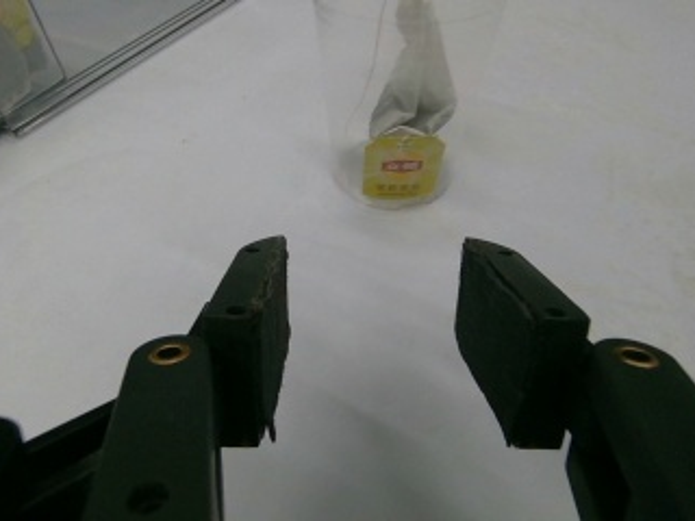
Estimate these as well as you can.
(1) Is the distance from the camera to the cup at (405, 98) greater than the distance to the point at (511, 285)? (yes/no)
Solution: yes
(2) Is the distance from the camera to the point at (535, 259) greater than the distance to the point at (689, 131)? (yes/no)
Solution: no
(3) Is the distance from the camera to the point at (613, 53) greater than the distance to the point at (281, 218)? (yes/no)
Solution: yes
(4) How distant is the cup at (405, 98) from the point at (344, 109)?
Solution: roughly 2.1cm
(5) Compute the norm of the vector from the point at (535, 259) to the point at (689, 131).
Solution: roughly 12.0cm
